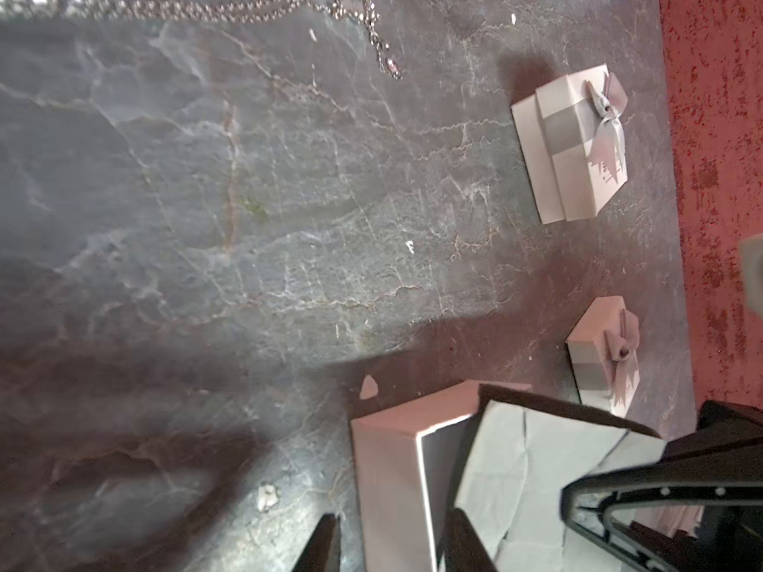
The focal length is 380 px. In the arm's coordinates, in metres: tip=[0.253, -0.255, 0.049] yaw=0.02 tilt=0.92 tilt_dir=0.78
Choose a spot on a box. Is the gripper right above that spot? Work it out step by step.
Box: pixel (576, 168)
Going straight down, the gripper lands at: (311, 492)
Offset right in the picture ≈ 0.154 m
Offset up in the picture ≈ 0.145 m
Picture right, in the arm's axes = (cos(yaw), sin(yaw)) = (cos(0.02), sin(0.02)) = (1.000, 0.020)
Picture up, in the arm's axes = (-sin(yaw), cos(yaw)) = (-0.020, 1.000)
Move = offset right · picture right + offset up · picture up = 0.154 · (1.000, 0.020) + 0.145 · (-0.020, 1.000) = (0.151, 0.148) m
Target = tip + move = (0.253, -0.255) + (0.151, 0.148) = (0.404, -0.107) m
Distance to move = √(0.151² + 0.148²) = 0.211 m
Lined up (within 0.02 m)? 0.211 ≥ 0.02, so no
